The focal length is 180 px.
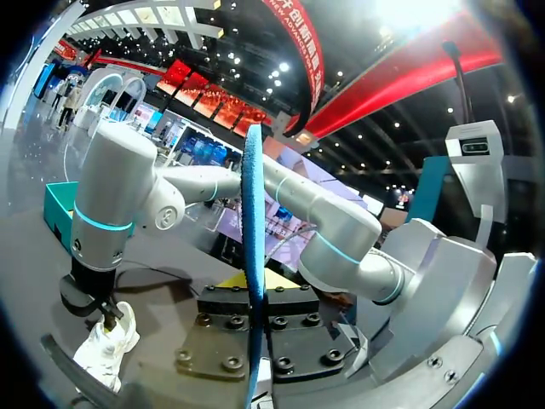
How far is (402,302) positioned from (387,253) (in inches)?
6.87

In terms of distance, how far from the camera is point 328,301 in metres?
2.920

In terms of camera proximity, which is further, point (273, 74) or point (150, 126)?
point (150, 126)

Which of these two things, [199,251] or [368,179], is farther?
[368,179]

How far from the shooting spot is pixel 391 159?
6284 millimetres

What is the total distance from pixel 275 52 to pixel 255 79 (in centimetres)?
192.0

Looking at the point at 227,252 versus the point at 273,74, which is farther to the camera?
the point at 273,74

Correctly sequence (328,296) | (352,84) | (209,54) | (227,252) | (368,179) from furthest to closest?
(368,179)
(209,54)
(352,84)
(328,296)
(227,252)

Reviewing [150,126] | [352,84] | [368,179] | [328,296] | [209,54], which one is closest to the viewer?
[328,296]

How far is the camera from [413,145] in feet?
15.432

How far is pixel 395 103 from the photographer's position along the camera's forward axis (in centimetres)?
386.0

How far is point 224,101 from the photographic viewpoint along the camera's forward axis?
6954 millimetres

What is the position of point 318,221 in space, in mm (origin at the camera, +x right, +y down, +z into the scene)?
(109, 38, 360)

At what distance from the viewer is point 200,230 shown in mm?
3250

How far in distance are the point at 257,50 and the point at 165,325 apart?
21.772ft

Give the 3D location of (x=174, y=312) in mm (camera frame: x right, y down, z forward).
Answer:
(-299, 360, 458)

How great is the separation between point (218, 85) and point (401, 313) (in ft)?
29.051

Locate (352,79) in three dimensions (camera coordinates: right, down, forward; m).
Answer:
(2.597, -3.677, 3.990)

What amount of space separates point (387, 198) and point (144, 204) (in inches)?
339.93

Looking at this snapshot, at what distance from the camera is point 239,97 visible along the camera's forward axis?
711.1 centimetres

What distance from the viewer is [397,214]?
557.6 cm

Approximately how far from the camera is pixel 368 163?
24.531ft

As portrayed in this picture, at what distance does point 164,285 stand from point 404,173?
8652 millimetres
